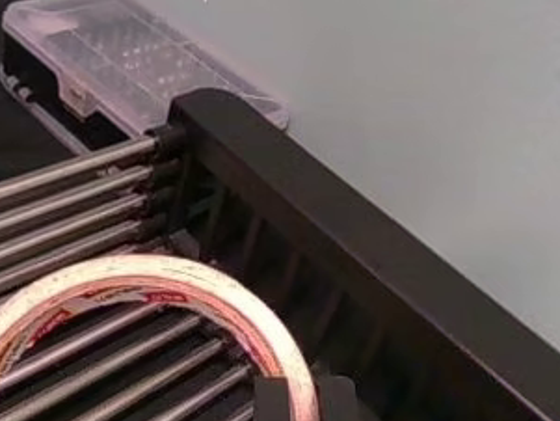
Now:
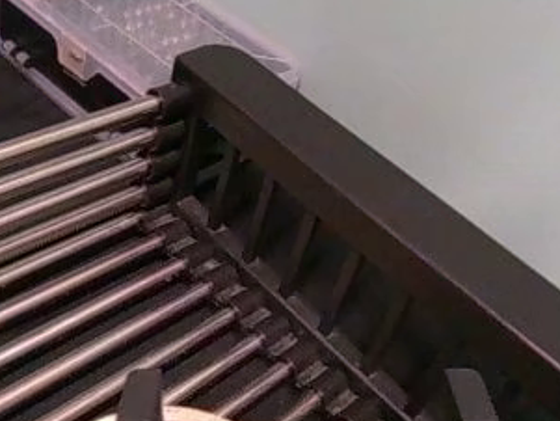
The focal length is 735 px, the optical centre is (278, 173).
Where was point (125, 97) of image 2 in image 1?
[123, 136]
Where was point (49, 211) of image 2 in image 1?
[49, 243]
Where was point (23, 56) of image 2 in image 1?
[25, 92]
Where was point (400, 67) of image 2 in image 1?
[385, 111]
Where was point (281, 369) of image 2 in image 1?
hidden
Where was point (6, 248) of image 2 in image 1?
[8, 278]
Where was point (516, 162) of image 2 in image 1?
[493, 203]
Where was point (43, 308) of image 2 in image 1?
[42, 336]
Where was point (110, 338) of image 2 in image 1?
[105, 365]
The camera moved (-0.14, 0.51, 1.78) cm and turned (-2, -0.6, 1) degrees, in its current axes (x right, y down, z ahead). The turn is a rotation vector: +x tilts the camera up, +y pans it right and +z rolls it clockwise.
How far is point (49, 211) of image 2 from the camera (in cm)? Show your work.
Match in image 1: (49, 243)
Lens distortion: small
Corrected for the turn = (49, 243) rotated by (2, 0.6, -1) degrees = (59, 221)
Shift in x = 59 - 49 = 10 px
Pixels from centre = 59 - 278 = -219 px
Depth = (focal length * move right - pixels from centre * move ahead) / shift = (735 * (-0.14) - (-219) * 1.78) / 10 = (-102.9 - (-389.82)) / 10 = 286.92 / 10 = 28.7 cm
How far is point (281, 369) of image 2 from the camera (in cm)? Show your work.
Match in image 1: hidden, so can't triangulate
Depth by eye ≈ 28.1 cm
